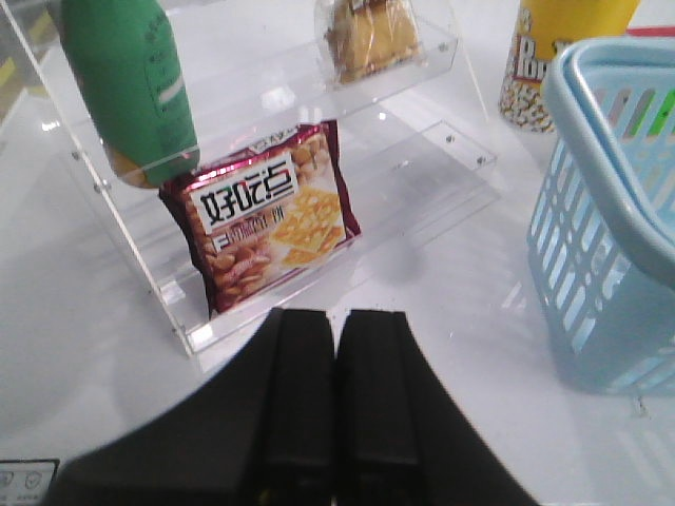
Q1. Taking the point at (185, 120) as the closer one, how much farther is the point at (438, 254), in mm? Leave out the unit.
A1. 115

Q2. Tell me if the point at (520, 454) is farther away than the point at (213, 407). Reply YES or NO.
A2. YES.

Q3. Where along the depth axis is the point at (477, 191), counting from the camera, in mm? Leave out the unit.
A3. 536

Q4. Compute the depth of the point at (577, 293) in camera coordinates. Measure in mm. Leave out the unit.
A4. 369

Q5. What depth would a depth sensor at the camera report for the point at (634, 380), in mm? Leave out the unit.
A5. 360

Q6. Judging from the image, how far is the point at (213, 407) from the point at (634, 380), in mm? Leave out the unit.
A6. 367

